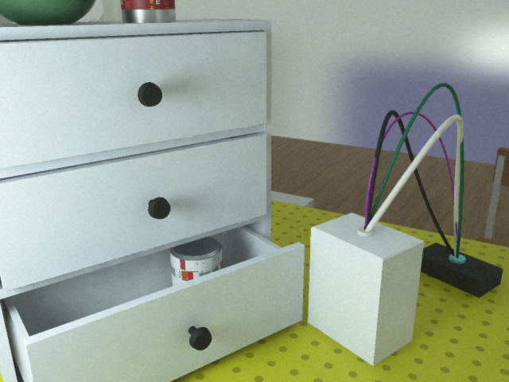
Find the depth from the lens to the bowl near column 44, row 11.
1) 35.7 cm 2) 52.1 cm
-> 2
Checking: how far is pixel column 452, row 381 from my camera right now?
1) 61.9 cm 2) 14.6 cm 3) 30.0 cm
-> 1
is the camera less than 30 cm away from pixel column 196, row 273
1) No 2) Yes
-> 1
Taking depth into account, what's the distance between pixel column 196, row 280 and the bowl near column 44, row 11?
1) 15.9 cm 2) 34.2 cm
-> 2
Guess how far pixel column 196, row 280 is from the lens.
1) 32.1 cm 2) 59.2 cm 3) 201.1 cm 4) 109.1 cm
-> 2
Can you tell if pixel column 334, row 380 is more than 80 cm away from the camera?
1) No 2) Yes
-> 1
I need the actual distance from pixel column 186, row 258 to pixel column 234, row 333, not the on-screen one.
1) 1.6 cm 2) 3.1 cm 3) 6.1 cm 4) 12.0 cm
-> 4
